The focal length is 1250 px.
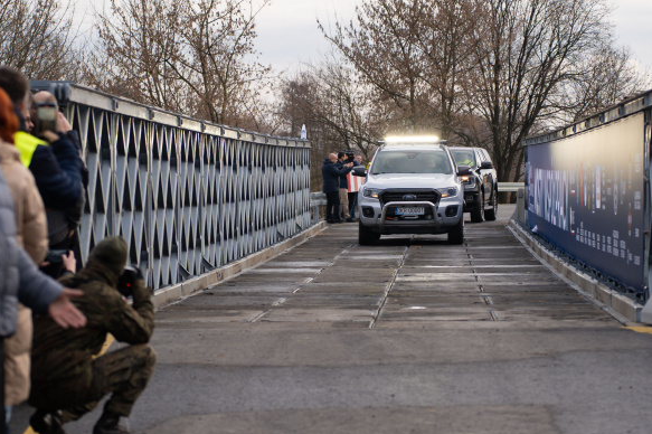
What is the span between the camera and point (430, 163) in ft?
88.6

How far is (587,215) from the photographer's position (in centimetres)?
1712

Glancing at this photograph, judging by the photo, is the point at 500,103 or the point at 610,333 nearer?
the point at 610,333

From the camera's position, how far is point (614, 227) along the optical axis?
14612 millimetres

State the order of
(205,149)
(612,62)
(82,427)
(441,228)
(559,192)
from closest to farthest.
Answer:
(82,427)
(205,149)
(559,192)
(441,228)
(612,62)

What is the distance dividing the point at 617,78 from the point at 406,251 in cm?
3882

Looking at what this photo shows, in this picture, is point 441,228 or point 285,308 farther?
point 441,228

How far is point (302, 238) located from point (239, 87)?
5542mm

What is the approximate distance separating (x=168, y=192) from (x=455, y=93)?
39314 mm

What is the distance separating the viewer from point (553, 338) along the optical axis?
1079cm

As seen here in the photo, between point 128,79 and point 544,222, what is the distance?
12458 millimetres

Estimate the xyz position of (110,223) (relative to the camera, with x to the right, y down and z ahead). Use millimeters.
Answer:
(-2141, 61, 12329)

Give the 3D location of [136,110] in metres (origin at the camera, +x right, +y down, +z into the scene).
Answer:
(-2.02, -1.14, 13.29)

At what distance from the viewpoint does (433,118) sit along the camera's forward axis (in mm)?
53144

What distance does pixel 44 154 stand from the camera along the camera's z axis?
19.9ft

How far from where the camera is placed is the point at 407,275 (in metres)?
18.4

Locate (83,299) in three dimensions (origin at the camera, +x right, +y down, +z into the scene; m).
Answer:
(-1.20, 0.41, 6.12)

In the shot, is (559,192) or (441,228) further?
(441,228)

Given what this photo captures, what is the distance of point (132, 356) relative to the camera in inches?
254

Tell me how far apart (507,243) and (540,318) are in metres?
14.0

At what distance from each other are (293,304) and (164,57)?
713 inches

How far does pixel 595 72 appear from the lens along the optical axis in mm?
59083

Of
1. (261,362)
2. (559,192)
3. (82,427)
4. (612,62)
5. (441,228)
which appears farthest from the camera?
(612,62)
